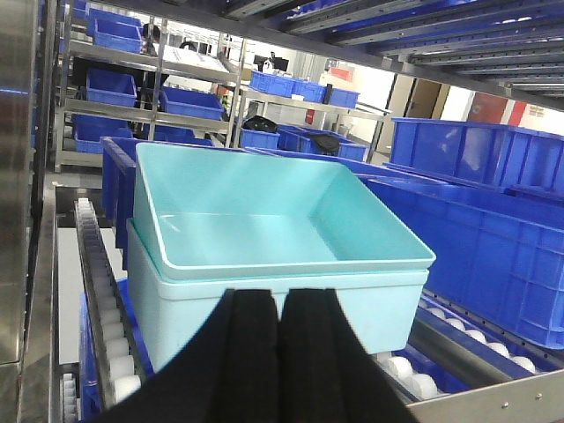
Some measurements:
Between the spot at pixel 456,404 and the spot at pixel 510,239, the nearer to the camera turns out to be the spot at pixel 456,404.
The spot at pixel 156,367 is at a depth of 41 cm.
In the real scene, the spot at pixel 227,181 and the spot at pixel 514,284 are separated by 46 cm, point to point.
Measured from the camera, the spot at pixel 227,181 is 65 cm away.
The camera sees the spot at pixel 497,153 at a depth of 104 cm.
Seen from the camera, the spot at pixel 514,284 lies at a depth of 66 cm.
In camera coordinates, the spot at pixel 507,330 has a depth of 66 cm.
